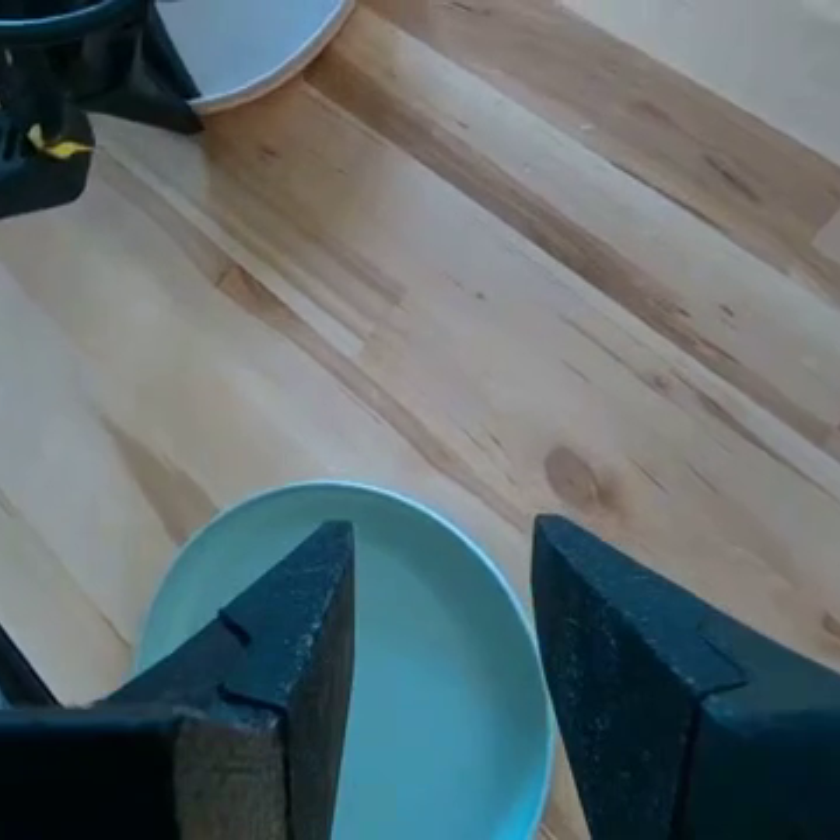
**Question:** How far is it, along the gripper's heading, from the fingertips to the pale plate located at (444,778)? Use metres. Return JSON.
**Answer:** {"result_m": 0.142}

